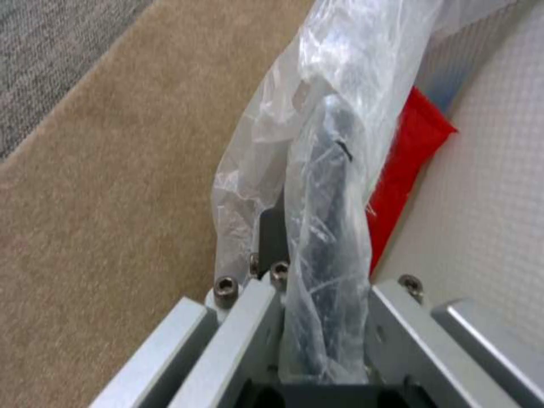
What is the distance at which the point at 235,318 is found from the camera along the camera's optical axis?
0.256 feet

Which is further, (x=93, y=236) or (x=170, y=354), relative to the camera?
(x=93, y=236)

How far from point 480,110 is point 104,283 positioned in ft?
1.096

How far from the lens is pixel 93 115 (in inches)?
13.12

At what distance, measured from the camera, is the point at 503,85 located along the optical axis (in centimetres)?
14.2

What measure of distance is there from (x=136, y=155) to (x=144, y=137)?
0.071 feet

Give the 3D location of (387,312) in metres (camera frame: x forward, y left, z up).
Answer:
(0.081, -0.034, -0.023)

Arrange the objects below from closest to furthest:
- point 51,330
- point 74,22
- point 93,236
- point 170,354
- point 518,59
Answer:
point 170,354, point 518,59, point 51,330, point 93,236, point 74,22

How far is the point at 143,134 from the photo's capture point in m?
0.350

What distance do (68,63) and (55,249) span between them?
18.5cm

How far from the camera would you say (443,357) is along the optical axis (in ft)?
0.213

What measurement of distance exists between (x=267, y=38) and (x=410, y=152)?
39.5 cm

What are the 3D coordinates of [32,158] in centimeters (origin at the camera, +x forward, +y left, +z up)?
(29.4, 25.7, 3.8)

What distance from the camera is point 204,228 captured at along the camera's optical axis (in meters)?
0.344

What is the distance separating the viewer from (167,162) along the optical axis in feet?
1.152

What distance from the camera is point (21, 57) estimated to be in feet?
1.080

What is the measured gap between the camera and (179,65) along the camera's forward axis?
1.326ft

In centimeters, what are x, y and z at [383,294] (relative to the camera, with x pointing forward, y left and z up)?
(8.5, -3.5, -2.1)

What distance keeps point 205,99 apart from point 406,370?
385mm

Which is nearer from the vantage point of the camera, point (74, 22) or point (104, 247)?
point (104, 247)

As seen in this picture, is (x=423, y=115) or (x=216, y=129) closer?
(x=423, y=115)

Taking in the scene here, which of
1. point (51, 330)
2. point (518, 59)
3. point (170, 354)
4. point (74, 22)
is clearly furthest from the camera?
point (74, 22)

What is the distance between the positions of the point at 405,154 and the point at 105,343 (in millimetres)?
294
